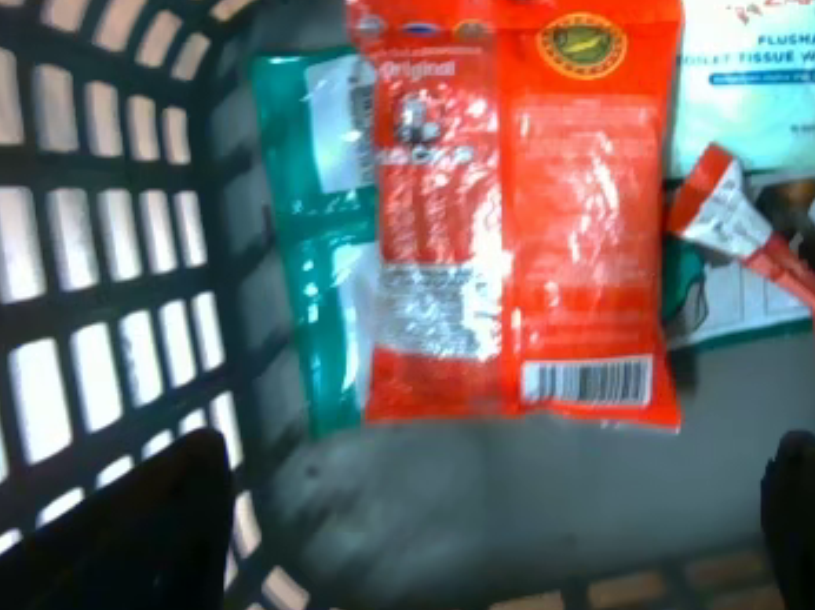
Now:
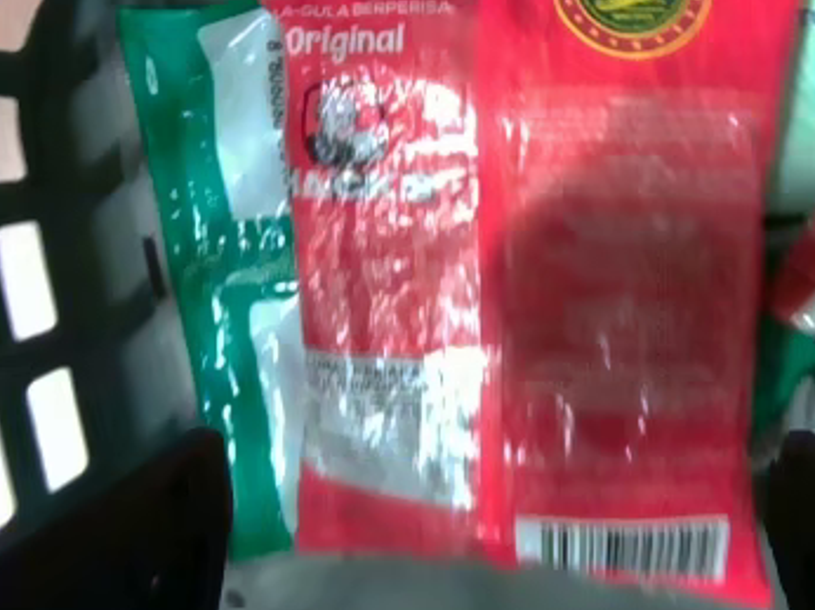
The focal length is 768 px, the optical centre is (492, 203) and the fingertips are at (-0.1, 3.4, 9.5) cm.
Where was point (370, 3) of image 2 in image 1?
[433, 47]
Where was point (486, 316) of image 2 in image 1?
[503, 233]
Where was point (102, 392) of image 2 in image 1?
[228, 313]
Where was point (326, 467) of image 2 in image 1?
[396, 343]
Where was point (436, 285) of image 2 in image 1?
[472, 216]
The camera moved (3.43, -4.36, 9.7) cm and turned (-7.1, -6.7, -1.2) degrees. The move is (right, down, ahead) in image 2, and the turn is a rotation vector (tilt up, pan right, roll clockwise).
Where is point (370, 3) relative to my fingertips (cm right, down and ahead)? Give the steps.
In image 1: (433, 47)
Lens distortion: small
With the camera's turn undone = (433, 47) rotated by (7.1, 6.7, 1.2) degrees = (527, -55)
Disparity in x = 527 - 370 = 157 px
Pixels from centre = 527 - 492 = 35 px
Depth = (focal length * move right - pixels from centre * move ahead) / disparity = (768 * 3.43 - 35 * 9.7) / 157 = (2634.24 - 339.5) / 157 = 2294.74 / 157 = 14.6 cm
Right of the camera = (x - centre x) * depth / focal length = (370 - 492) * 14.6 / 768 = -2.3 cm
Down from the camera = (y - centre y) * depth / focal length = (3 - 203) * 14.6 / 768 = -3.8 cm
Offset = (right, down, depth) - fingertips = (-2.3, -3.8, 14.6) - (-0.1, 3.4, 9.5) = (-2.2, -7.2, 5.1) cm
Would the fingertips close on that exact spot? no
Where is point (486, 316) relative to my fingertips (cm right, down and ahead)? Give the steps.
In image 1: (503, 233)
Lens distortion: small
With the camera's turn undone = (503, 233) rotated by (7.1, 6.7, 1.2) degrees = (594, 139)
Disparity in y = 139 - 316 = -177 px
Pixels from centre = 139 - 203 = -64 px
Depth = (focal length * move down - pixels from centre * move ahead) / disparity = (768 * (-4.36) - (-64) * 9.7) / (-177) = (-3348.48 - (-620.8)) / (-177) = -2727.68 / (-177) = 15.4 cm
Right of the camera = (x - centre x) * depth / focal length = (486 - 492) * 15.4 / 768 = -0.1 cm
Down from the camera = (y - centre y) * depth / focal length = (316 - 203) * 15.4 / 768 = 2.3 cm
Offset = (right, down, depth) - fingertips = (-0.1, 2.3, 15.4) - (-0.1, 3.4, 9.5) = (0.0, -1.1, 5.9) cm
Would the fingertips close on that exact spot? no
